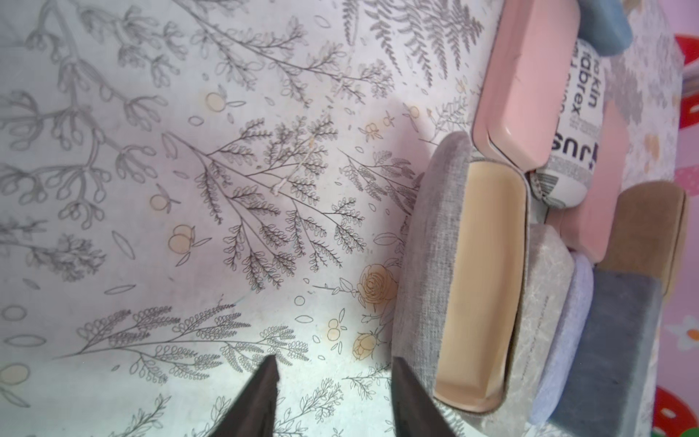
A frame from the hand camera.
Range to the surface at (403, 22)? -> I'd estimate 178 millimeters.
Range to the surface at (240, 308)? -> I'd estimate 133 millimeters.
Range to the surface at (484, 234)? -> I'd estimate 157 millimeters.
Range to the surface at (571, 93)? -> I'd estimate 226 millimeters.
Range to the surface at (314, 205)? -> I'd estimate 150 millimeters.
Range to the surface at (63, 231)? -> I'd estimate 102 millimeters.
